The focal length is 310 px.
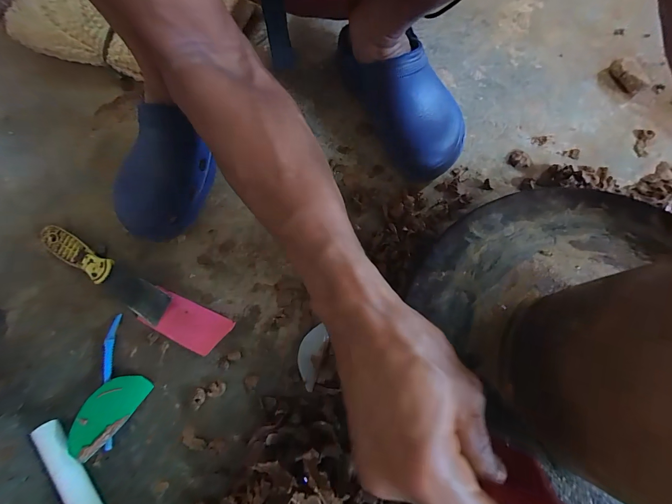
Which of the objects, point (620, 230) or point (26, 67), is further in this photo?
point (26, 67)

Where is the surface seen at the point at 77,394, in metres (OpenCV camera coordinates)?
(-0.288, 0.159, 0.343)

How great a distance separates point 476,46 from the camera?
49.3cm

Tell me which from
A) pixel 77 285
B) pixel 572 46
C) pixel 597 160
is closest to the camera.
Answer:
pixel 77 285

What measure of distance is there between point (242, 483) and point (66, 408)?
0.714 ft

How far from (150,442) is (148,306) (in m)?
0.14

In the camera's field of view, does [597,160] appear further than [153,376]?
Yes

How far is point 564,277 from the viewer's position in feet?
0.90

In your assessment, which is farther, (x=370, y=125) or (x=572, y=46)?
(x=572, y=46)

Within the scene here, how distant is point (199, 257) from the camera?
386 millimetres

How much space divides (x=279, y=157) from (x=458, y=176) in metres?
0.29

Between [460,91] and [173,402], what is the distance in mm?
556

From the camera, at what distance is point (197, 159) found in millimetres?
377

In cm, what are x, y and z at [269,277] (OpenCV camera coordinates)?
(-8.1, 3.1, 37.7)

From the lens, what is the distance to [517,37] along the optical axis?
1.618 feet

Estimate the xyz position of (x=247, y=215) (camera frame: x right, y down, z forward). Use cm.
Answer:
(-11.5, -4.8, 40.2)

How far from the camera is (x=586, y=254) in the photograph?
28.2 centimetres

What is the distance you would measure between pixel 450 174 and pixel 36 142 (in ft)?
2.03

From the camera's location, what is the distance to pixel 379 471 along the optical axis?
0.15 meters

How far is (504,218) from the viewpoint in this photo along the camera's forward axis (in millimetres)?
295

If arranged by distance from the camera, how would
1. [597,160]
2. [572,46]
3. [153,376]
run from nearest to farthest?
1. [153,376]
2. [597,160]
3. [572,46]

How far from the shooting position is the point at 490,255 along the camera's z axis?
283mm

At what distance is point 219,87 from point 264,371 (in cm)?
27.7
